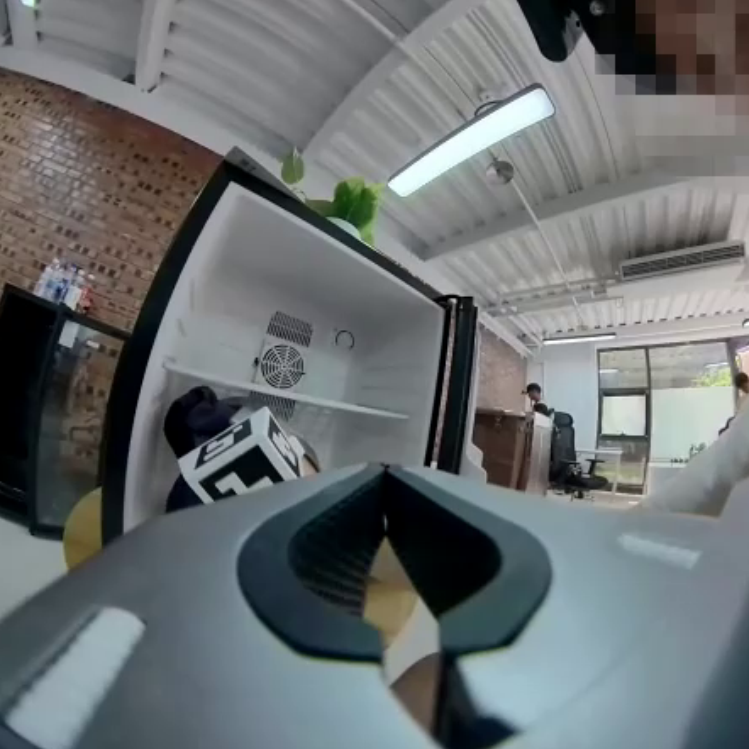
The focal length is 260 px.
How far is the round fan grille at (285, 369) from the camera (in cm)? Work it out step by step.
Real span ≈ 7.9 cm
Endpoints: (266, 350), (297, 381)
Span in the image = √((297 - 266)² + (381 - 350)²) = 44 px
Distance from the camera = focal length × real span / span in the image = 260 × 7.9 / 44 = 46.7 cm
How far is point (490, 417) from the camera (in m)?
1.286
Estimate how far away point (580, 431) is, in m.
3.360
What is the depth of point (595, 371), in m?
3.421
